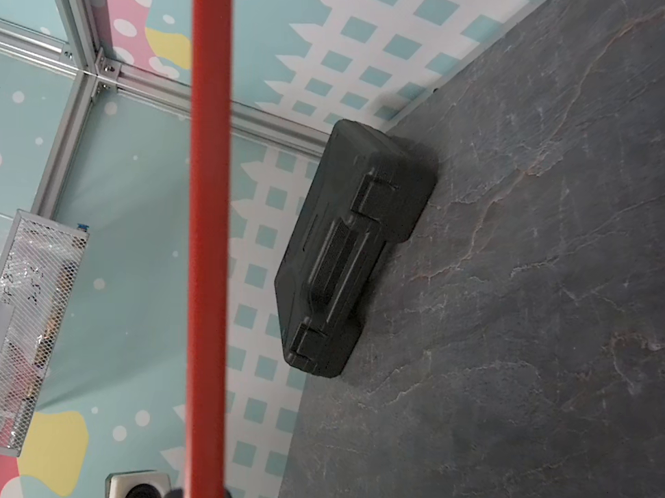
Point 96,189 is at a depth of 0.623 meters.
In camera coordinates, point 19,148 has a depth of 0.587 meters.
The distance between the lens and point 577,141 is 0.322 meters.
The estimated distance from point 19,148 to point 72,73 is 0.133 meters.
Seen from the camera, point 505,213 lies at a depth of 0.358 meters.
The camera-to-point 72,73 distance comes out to 0.620 meters.
